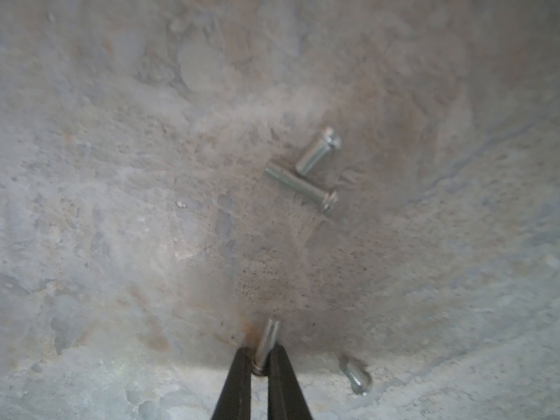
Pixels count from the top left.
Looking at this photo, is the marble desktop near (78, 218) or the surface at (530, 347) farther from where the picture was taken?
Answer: The surface at (530, 347)
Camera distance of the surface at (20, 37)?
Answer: 5.9 cm
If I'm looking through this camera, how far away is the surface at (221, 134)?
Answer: 6.9 cm
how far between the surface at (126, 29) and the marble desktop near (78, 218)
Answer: 5.6 cm
